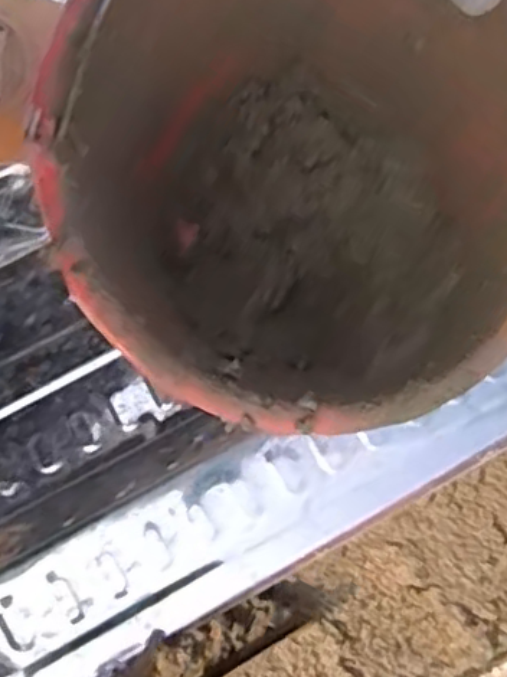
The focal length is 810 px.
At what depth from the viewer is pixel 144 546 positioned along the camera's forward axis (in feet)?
1.44

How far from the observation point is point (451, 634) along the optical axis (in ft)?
1.52

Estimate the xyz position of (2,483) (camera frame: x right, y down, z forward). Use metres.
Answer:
(-0.147, 0.085, 0.492)

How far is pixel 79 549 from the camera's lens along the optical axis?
438 millimetres

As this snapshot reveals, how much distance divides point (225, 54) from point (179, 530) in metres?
0.27

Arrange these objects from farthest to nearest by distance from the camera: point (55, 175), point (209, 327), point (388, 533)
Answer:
point (388, 533) > point (209, 327) > point (55, 175)

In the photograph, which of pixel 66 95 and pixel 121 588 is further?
pixel 121 588

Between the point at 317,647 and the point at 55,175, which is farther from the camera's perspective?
the point at 317,647

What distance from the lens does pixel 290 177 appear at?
1.584ft

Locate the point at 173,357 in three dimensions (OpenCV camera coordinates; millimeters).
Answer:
(-34, 8, 354)

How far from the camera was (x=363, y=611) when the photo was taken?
1.536ft

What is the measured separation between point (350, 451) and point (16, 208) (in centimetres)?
25.1

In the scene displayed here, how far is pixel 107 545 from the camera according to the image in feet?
1.44

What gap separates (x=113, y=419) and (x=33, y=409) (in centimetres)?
4.8

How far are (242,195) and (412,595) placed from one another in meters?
0.26

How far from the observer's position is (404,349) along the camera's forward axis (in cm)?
39.1

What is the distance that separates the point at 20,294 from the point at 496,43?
318 mm

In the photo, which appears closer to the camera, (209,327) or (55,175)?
(55,175)

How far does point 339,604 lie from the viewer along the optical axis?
1.533ft

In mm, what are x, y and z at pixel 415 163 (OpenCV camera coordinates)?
(98, -106, 486)

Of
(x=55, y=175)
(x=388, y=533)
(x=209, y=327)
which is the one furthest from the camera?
(x=388, y=533)

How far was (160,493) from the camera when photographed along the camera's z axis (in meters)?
0.44

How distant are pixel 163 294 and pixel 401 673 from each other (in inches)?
9.95
